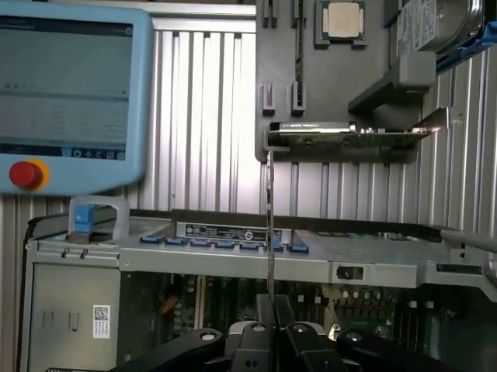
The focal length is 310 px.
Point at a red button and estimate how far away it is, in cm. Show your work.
Location: (25, 174)
Edges: (26, 161), (26, 188)
Size in pixels = 188 - 161 = 27 px
True size ≈ 3.0 cm
Depth = focal length * true size / size in pixels = 310 * 3.0 / 27 = 34.4 cm
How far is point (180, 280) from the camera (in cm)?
33.8
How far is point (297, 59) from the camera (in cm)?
37.9
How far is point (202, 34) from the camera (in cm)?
39.2
